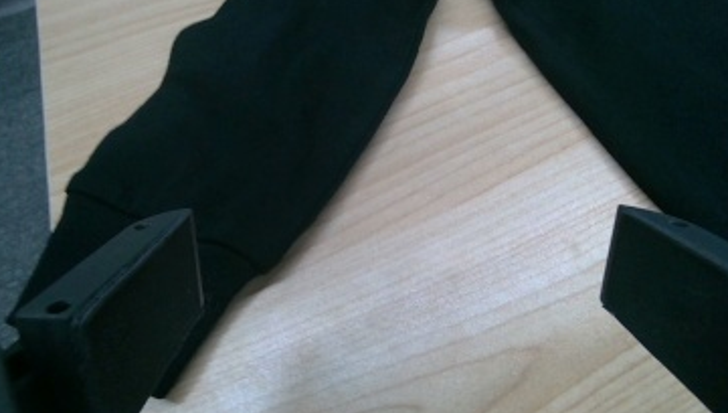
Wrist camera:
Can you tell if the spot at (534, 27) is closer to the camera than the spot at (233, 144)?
No.

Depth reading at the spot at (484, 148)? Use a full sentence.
The distance between the camera and the spot at (484, 148) comes out to 172 millimetres.

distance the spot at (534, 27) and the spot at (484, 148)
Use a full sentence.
As the crow flies, the spot at (534, 27) to the spot at (484, 148) is 73 millimetres.

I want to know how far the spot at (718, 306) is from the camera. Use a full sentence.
The distance between the camera and the spot at (718, 306) comes out to 67 millimetres.

